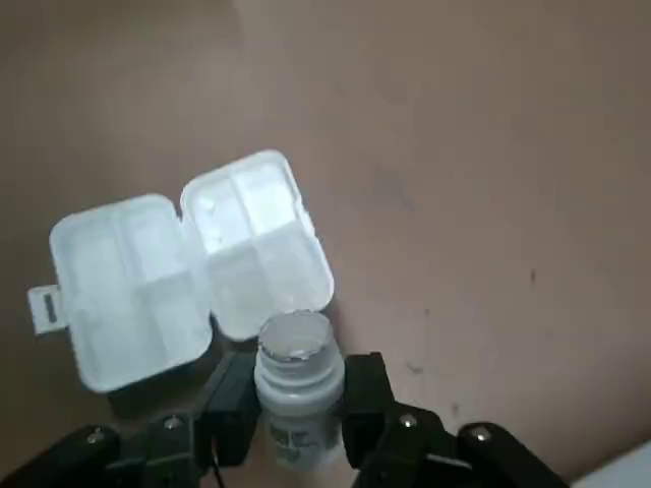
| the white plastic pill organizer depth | 24 centimeters. |
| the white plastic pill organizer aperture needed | 11 centimeters. |
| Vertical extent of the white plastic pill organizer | 3 centimeters. |
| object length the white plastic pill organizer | 16 centimeters. |
